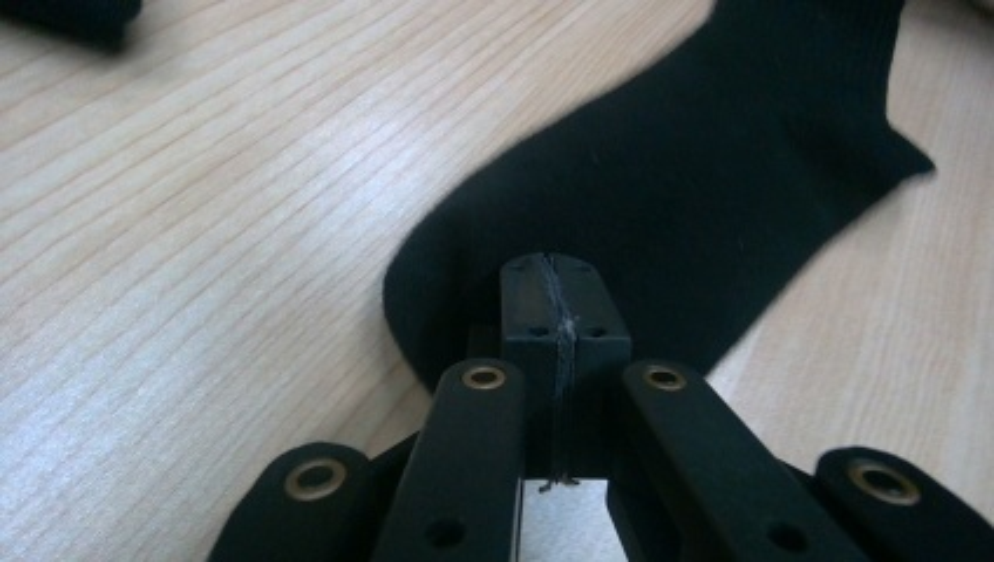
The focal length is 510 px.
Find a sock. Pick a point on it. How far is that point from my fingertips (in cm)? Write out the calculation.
Where the fingertips would meet: at (540, 315), depth ≈ 11.4 cm
Sock: at (695, 181), depth ≈ 14.7 cm
Forward = object depth - fingertip depth = 14.7 - 11.4 = 3.3 cm
Right of the fingertips ≈ 4.7 cm
Down from the fingertips ≈ -3.6 cm
Total distance = sqrt(forward^2 + right^2 + down^2) = sqrt(3.3^2 + 4.7^2 + (-3.6)^2) = 6.8 cm
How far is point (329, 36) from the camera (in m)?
0.139
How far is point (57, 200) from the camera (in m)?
0.102
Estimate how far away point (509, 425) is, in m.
0.062
